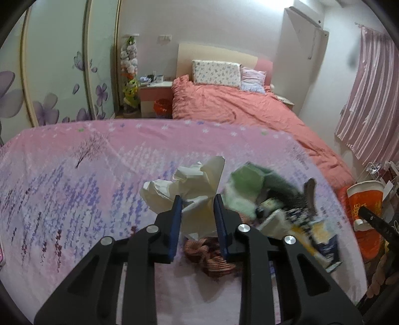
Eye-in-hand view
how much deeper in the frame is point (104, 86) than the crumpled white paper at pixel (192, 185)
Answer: about 1.228 m
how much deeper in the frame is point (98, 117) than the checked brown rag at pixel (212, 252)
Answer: about 1.190 m
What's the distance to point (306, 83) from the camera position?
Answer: about 2.099 m
